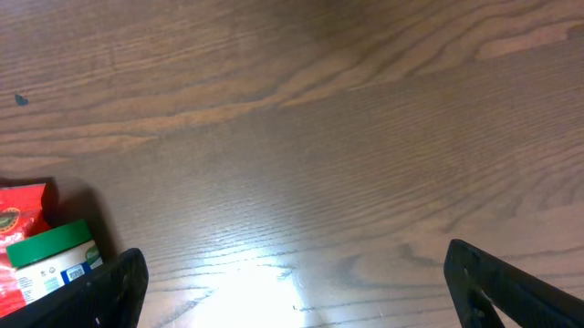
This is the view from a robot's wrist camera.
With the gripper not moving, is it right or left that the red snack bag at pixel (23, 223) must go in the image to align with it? right
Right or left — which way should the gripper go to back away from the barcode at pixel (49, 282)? right
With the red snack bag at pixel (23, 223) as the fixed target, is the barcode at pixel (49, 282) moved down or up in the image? up
